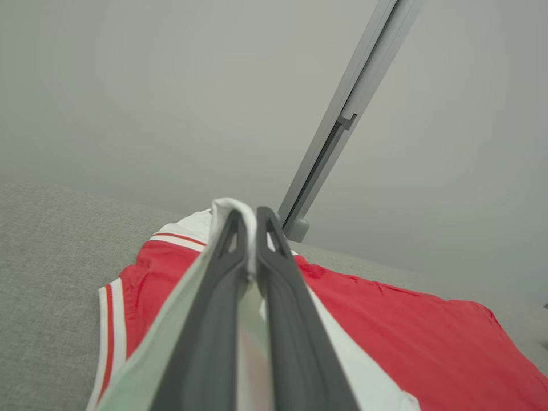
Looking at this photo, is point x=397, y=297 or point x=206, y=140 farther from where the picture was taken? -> point x=206, y=140
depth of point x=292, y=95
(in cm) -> 52.1 cm
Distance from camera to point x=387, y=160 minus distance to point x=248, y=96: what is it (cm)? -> 11.7 cm
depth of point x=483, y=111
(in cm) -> 58.8 cm
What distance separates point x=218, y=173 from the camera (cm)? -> 58.4 cm
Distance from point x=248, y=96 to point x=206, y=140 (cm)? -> 11.7 cm
